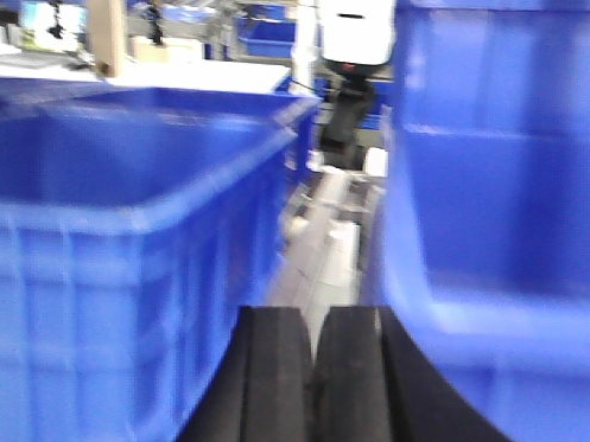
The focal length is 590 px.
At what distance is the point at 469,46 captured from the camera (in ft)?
2.02

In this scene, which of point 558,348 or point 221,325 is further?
point 221,325

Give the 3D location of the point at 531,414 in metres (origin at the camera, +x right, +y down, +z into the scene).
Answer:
(0.092, 0.075, 0.231)

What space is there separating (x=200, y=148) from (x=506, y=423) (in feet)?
1.67

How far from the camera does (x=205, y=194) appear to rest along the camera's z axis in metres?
0.35

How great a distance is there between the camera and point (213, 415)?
0.09m

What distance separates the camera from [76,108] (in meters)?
0.68

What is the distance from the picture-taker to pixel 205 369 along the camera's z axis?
1.388 feet

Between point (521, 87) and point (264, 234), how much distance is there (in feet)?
1.04

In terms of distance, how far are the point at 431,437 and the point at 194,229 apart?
28.5cm

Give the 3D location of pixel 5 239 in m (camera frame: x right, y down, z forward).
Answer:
(-0.138, 0.009, 0.288)

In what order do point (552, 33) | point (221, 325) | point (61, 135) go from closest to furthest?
point (221, 325)
point (552, 33)
point (61, 135)

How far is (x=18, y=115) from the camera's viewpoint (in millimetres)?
639

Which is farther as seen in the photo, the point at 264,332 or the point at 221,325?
the point at 221,325

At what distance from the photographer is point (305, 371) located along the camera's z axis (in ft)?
0.31

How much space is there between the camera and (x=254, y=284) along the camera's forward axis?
1.848 ft

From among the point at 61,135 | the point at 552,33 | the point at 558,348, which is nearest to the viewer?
the point at 558,348

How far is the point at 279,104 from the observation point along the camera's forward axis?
0.82 metres

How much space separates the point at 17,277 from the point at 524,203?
0.49 metres

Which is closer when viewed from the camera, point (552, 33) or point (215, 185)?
point (215, 185)

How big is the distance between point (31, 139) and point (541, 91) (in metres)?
0.56

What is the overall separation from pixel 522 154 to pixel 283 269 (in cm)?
29.0

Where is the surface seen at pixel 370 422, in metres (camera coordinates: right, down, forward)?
(0.011, 0.028, 0.085)
